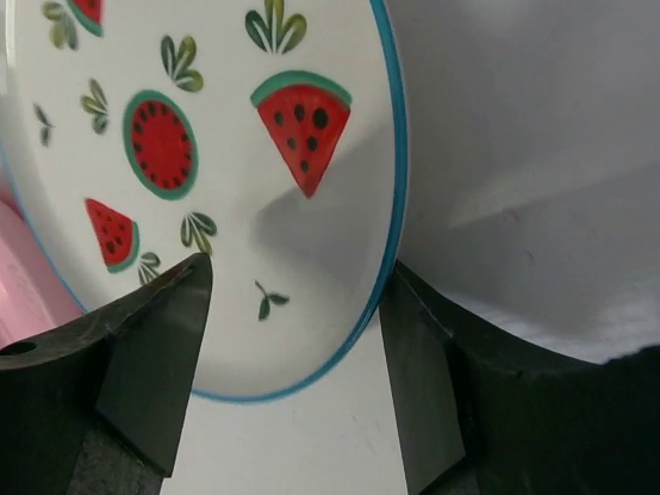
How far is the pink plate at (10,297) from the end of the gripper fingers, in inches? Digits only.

13.1

